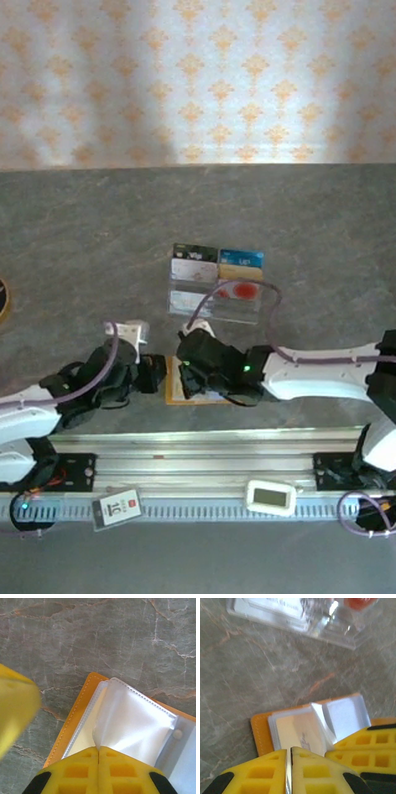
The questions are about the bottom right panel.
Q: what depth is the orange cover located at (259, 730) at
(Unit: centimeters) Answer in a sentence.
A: The z-distance from the camera to the orange cover located at (259, 730) is 13.5 centimeters.
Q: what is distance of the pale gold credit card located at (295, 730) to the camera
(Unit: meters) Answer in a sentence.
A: The camera sees the pale gold credit card located at (295, 730) at a depth of 0.149 meters.
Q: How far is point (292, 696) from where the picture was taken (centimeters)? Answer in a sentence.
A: Relative to the camera, point (292, 696) sits at a depth of 17.0 centimeters.
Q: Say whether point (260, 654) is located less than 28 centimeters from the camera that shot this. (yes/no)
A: Yes.
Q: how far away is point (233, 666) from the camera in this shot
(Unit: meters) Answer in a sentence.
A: The camera is separated from point (233, 666) by 0.141 meters.
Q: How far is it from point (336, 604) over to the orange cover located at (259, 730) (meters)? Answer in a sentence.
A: From point (336, 604) to the orange cover located at (259, 730) it is 0.190 meters.
